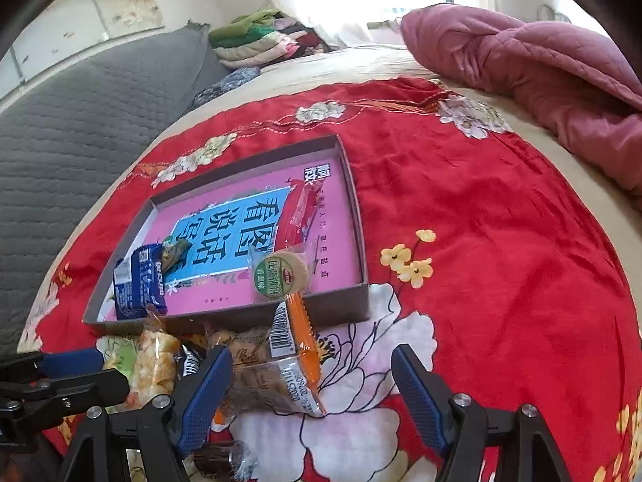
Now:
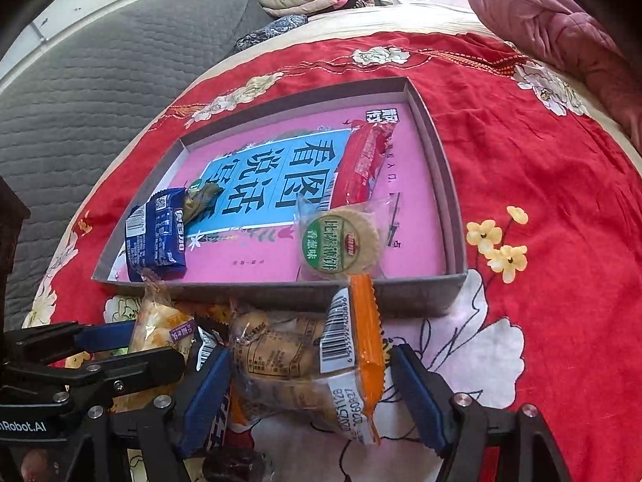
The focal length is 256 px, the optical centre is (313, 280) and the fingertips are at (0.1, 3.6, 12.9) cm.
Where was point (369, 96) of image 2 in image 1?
[307, 155]
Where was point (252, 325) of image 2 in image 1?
[223, 338]
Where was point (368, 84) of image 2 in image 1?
[307, 145]
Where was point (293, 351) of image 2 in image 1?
[253, 347]
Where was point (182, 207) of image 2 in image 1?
[160, 259]
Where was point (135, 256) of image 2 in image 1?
[124, 300]
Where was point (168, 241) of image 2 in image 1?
[151, 287]
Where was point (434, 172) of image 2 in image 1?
[354, 214]
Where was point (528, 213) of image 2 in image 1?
[436, 232]
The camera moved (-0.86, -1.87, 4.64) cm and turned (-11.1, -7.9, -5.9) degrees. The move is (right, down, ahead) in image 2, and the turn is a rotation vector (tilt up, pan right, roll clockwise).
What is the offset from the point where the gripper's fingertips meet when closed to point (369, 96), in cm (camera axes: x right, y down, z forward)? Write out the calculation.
Same point in image 1: (307, 155)
Lens distortion: too large to triangulate
Depth ~ 20.9 cm
Right of the camera ~ 5.8 cm
Down from the camera ~ -18.9 cm
From the fingertips = (right, down, depth) - fingertips = (5.8, -18.9, 20.9) - (0.1, 3.6, 12.9) = (5.7, -22.5, 8.0) cm
Between the fingers? no
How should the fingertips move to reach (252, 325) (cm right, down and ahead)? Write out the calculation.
Same point in image 1: (223, 338)
Lens distortion: small
Without the rotation = (223, 338) rotated by (11.1, 7.9, 5.9) degrees = (260, 279)
Shift in y = 279 - 325 = -46 px
Pixels from centre = 279 - 280 = -1 px
Depth = (focal length * move down - pixels from centre * move ahead) / shift = (256 * (-1.87) - (-1) * 4.64) / (-46) = (-478.72 - (-4.64)) / (-46) = -474.08 / (-46) = 10.3 cm
Right of the camera = (x - centre x) * depth / focal length = (252 - 313) * 10.3 / 256 = -2.5 cm
Down from the camera = (y - centre y) * depth / focal length = (325 - 280) * 10.3 / 256 = 1.8 cm
From the fingertips = (right, down, depth) - fingertips = (-2.5, 1.8, 10.3) - (0.1, 3.6, 12.9) = (-2.6, -1.8, -2.6) cm
Between the fingers? no
